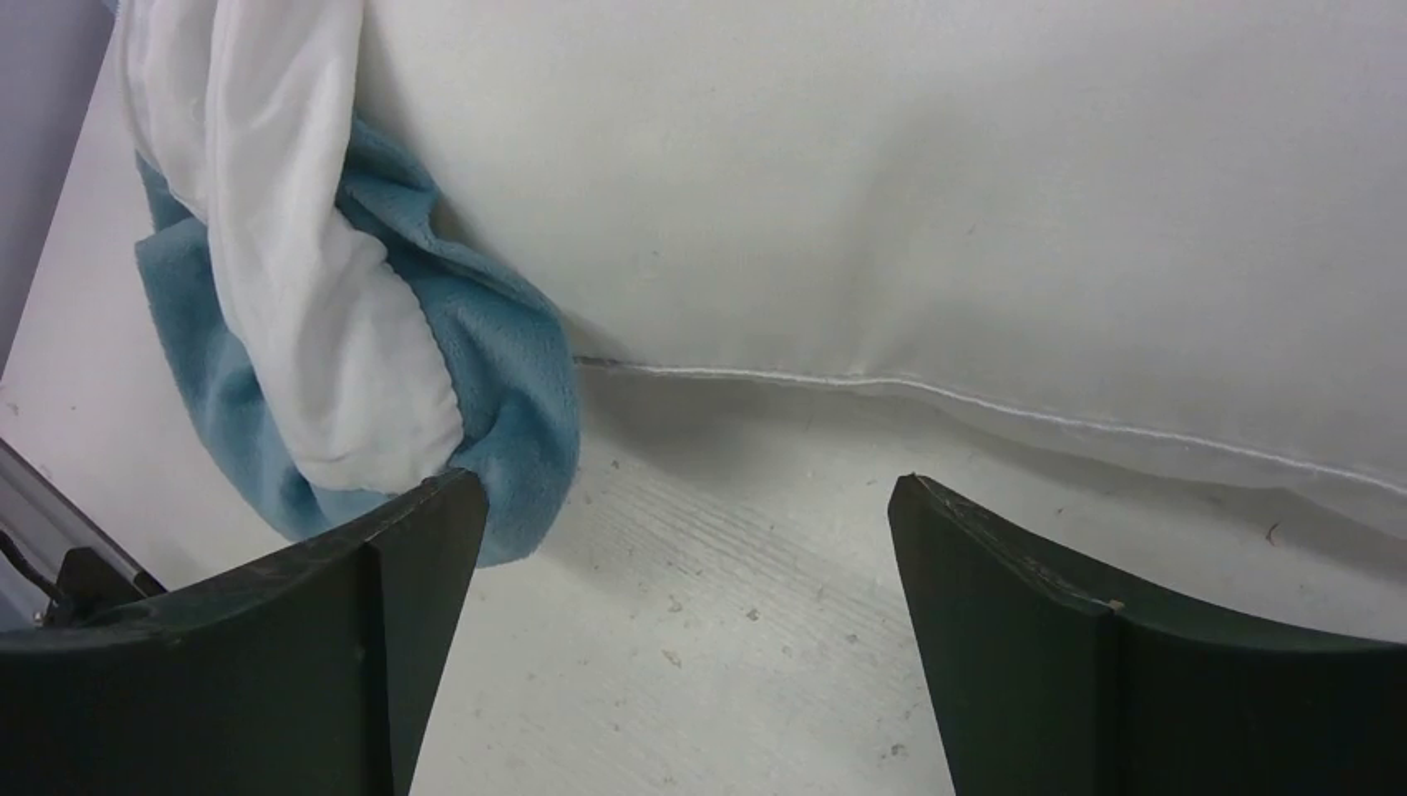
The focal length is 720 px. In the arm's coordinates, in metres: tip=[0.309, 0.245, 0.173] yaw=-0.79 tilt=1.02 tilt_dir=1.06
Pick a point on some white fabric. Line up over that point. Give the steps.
White fabric: pixel (236, 67)
Spot straight below the gripper: (849, 473)
Error right in the picture: about -0.104 m
Error up in the picture: about 0.099 m
Picture right, in the arm's axes = (cos(yaw), sin(yaw)) = (cos(-0.79), sin(-0.79)) = (0.704, -0.710)
Picture up, in the arm's axes = (-sin(yaw), cos(yaw)) = (0.710, 0.704)
Move = error right * picture right + error up * picture up = -0.104 * (0.704, -0.710) + 0.099 * (0.710, 0.704) = (-0.003, 0.144) m
Goal = tip + move = (0.309, 0.245) + (-0.003, 0.144) = (0.306, 0.389) m
Distance to move = sqrt((-0.003)^2 + 0.144^2) = 0.144 m
Lined up to begin with (within 0.02 m)? 0.144 >= 0.02, so no
